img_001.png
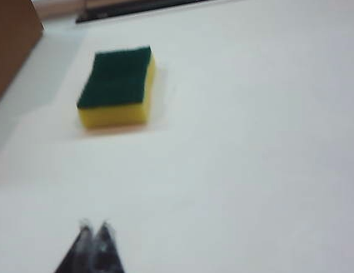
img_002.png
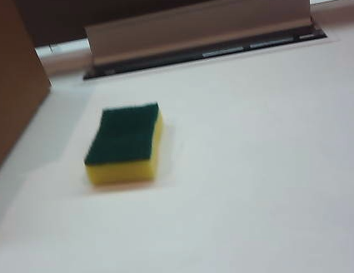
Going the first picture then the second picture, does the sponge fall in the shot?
Yes.

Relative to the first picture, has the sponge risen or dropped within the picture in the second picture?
Dropped.

